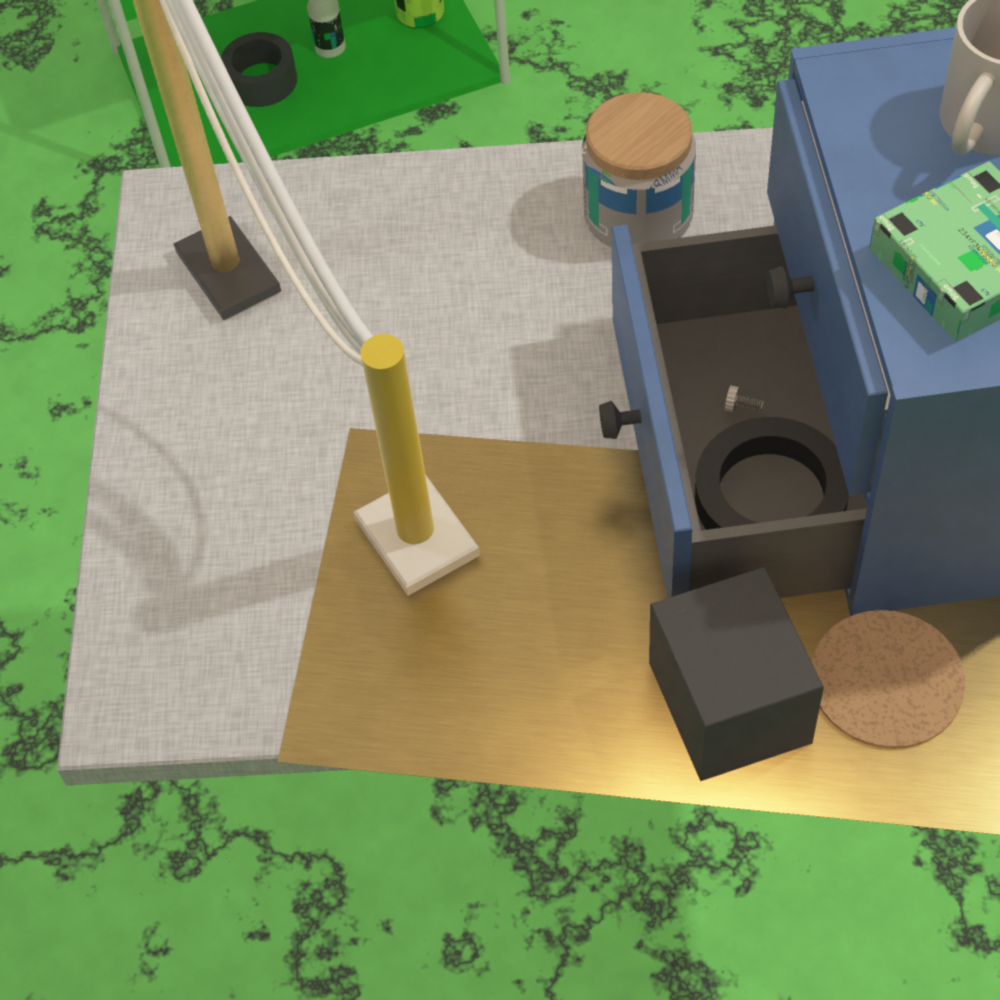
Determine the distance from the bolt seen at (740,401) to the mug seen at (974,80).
1.0 feet

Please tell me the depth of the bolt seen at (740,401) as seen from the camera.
4.4 feet

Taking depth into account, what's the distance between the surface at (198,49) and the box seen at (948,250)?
1.6 feet

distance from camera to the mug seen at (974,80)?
3.6 feet

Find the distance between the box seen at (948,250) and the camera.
3.5 feet

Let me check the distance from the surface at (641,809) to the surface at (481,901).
0.7 feet

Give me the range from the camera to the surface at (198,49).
3.8 feet

